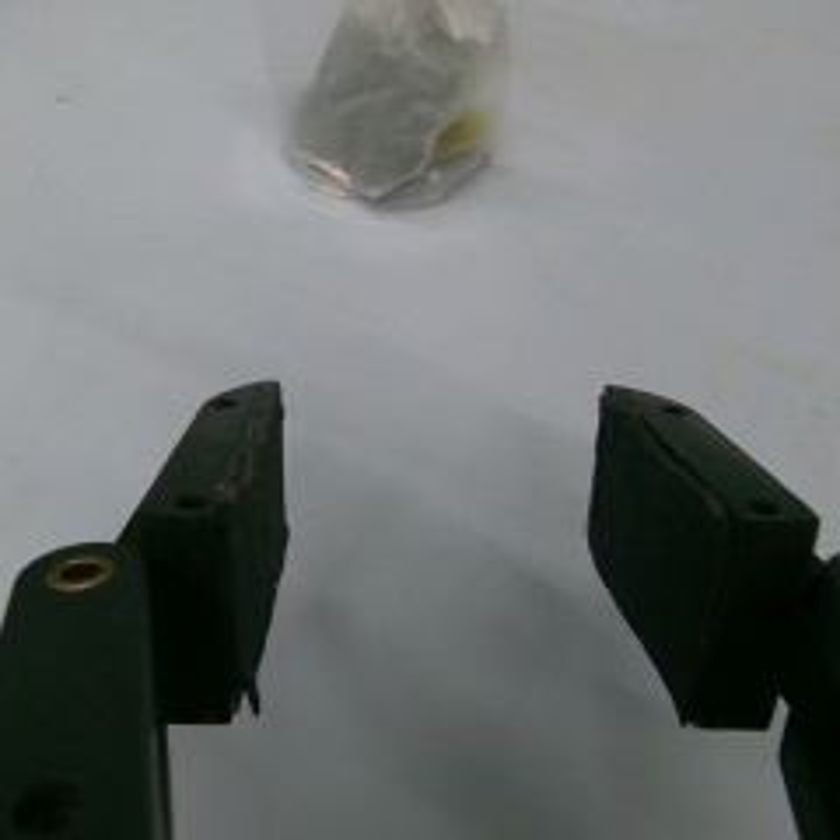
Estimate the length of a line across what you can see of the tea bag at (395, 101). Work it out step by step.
Physical span: about 4.2 cm
Edge pixels: (306, 101), (498, 101)
Span in pixels = 498 - 306 = 192 px
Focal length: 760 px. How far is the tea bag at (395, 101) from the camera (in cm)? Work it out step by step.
Distance from the camera = focal length * physical span / span in pixels = 760 * 4.2 / 192 = 16.6 cm
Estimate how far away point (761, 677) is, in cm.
7.3
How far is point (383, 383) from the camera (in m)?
0.141
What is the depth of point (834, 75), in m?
0.193
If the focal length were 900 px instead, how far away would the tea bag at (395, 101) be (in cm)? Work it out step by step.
Distance from the camera = focal length * physical span / span in pixels = 900 * 4.2 / 192 = 19.7 cm
